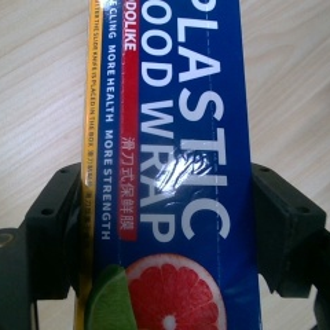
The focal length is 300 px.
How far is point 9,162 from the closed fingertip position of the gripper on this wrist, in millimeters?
169

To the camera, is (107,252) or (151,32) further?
(151,32)

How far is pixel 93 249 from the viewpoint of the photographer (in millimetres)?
82

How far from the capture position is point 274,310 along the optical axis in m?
0.300

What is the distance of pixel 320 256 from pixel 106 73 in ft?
0.260

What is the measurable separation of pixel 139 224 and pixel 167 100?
41 millimetres

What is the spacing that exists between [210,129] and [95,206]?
0.144 feet

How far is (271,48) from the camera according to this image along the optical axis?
288mm

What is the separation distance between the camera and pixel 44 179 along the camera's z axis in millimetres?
237

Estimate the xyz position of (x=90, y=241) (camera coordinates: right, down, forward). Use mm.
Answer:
(-21, 22, 83)

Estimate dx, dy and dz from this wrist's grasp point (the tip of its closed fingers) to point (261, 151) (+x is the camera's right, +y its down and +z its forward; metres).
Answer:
(0.092, -0.020, 0.176)

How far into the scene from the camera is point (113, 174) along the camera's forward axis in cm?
8.9

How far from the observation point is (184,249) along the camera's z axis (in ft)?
0.284

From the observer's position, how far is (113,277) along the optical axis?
77mm

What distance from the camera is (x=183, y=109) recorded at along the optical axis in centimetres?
9.8

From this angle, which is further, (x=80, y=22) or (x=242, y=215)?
(x=80, y=22)

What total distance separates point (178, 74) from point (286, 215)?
56 mm

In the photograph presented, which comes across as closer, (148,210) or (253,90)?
(148,210)

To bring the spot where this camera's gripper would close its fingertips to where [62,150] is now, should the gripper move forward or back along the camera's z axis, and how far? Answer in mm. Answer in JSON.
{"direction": "forward", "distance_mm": 126}

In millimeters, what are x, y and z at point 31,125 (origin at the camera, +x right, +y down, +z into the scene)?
(-109, -32, 233)

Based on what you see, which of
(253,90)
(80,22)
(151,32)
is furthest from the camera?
(253,90)

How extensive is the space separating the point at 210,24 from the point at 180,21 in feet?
0.039

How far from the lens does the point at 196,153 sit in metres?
0.095

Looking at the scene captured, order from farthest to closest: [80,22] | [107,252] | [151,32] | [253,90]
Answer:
[253,90] → [80,22] → [151,32] → [107,252]

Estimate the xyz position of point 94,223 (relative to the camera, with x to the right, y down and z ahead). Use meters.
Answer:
(-0.020, 0.017, 0.084)

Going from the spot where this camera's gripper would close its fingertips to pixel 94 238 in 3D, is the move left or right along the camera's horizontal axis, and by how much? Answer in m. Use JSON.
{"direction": "left", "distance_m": 0.018}
